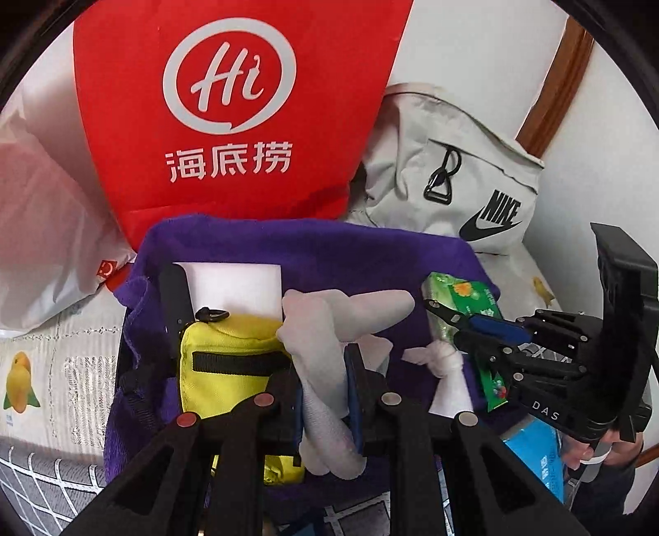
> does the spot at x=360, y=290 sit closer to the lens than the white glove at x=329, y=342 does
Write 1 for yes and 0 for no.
0
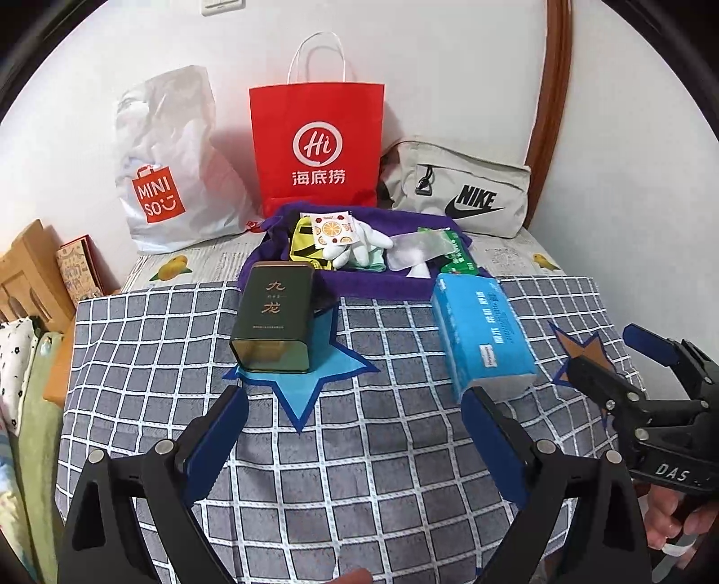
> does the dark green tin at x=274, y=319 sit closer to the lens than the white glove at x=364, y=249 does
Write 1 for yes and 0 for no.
1
